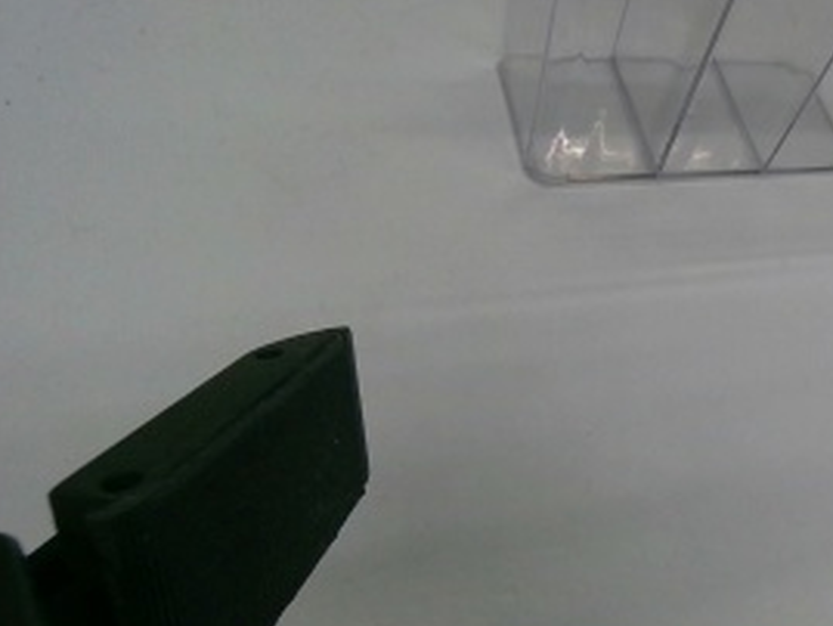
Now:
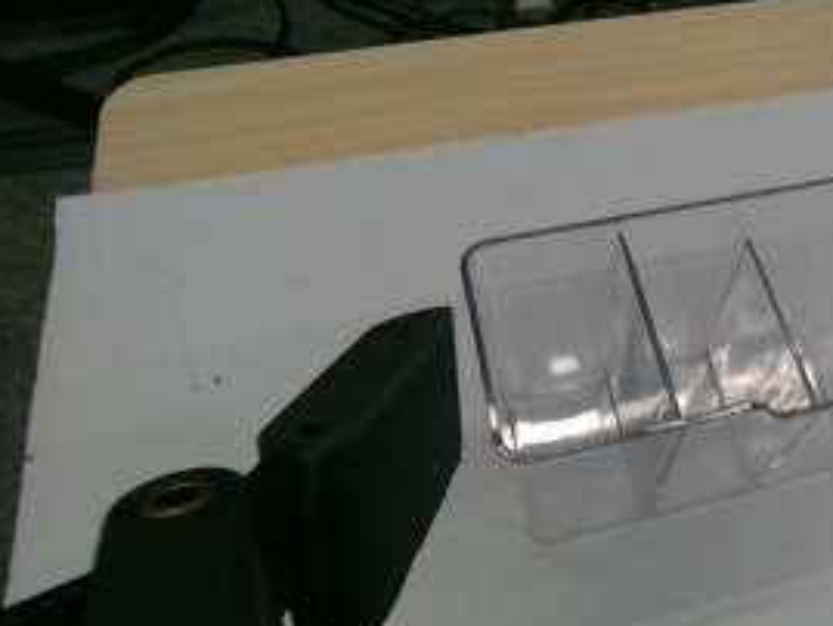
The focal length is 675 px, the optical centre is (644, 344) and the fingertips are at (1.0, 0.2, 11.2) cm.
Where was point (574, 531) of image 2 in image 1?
[575, 176]
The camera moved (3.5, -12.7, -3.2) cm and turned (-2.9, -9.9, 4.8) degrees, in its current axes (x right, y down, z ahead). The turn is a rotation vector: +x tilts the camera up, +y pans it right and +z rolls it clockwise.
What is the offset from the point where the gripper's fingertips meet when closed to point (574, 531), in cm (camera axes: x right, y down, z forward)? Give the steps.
Same point in image 1: (575, 176)
Lens distortion: small
With the camera's turn undone = (575, 176) rotated by (2.9, 9.9, -4.8) degrees = (676, 142)
Parallax in y = 142 - 531 = -389 px
Pixels from centre = 142 - 344 = -202 px
Depth = (focal length × move down - pixels from centre × move ahead) / parallax = (675 × (-12.7) - (-202) × (-3.2)) / (-389) = (-8572.5 - 646.4) / (-389) = -9218.9 / (-389) = 23.7 cm
Right of the camera = (x - centre x) × depth / focal length = (574 - 644) × 23.7 / 675 = -2.5 cm
Down from the camera = (y - centre y) × depth / focal length = (531 - 344) × 23.7 / 675 = 6.6 cm
Offset = (right, down, depth) - fingertips = (-2.5, 6.6, 23.7) - (1.0, 0.2, 11.2) = (-3.5, 6.4, 12.5) cm
Between the fingers? no
